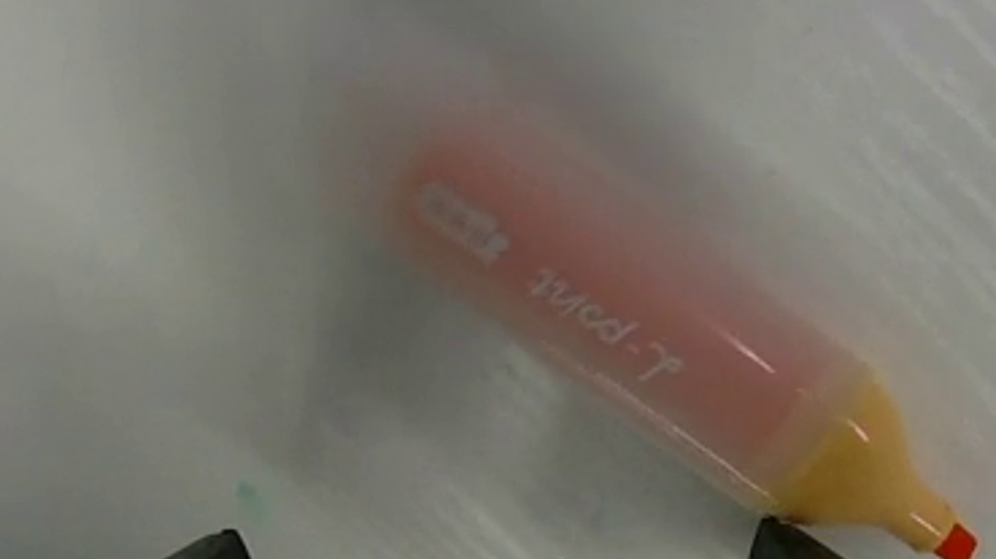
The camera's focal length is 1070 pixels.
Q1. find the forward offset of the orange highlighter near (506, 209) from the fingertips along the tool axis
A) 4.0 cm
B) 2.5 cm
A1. B

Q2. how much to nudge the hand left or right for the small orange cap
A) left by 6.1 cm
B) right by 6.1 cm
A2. B

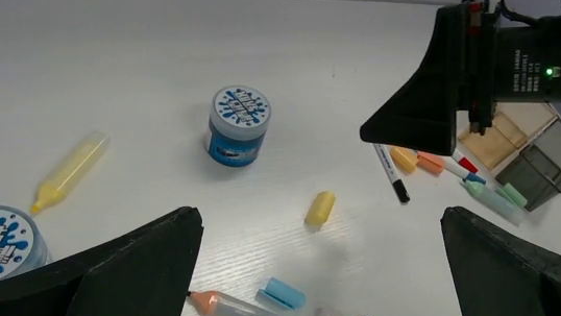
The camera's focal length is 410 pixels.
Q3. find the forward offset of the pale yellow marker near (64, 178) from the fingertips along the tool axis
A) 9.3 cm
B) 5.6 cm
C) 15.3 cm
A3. C

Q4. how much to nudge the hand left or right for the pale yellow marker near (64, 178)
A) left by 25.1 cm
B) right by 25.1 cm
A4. A

